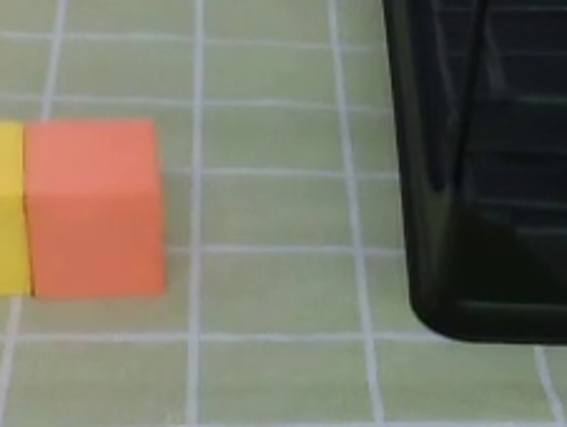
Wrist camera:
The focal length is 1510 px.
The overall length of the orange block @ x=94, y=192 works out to 5.0 cm.
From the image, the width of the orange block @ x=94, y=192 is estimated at 3.5 cm.
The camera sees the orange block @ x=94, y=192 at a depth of 41.1 cm.
